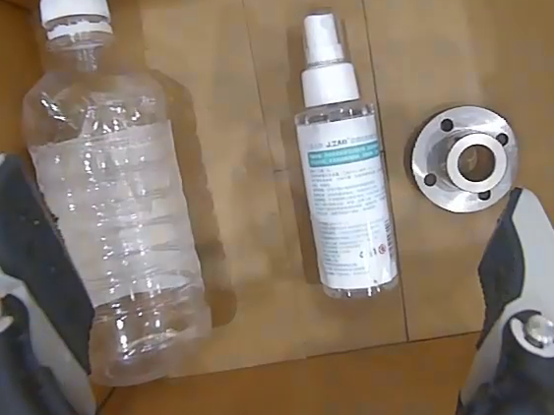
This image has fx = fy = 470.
Question: To drag the round metal flange away from the small white spray bottle seen at x=341, y=179, should I pull it rightward in the picture?
Answer: Yes

Question: Which would survive longer if the image were gradually cropped from the right: the round metal flange or the small white spray bottle seen at x=341, y=179?
Answer: The small white spray bottle

